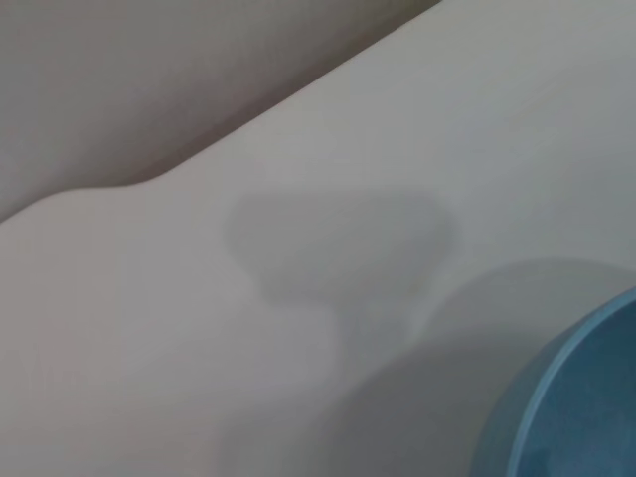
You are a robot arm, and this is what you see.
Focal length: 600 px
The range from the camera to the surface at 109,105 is 0.284 meters.
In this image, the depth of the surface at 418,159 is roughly 0.295 meters.
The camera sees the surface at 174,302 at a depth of 0.280 meters.
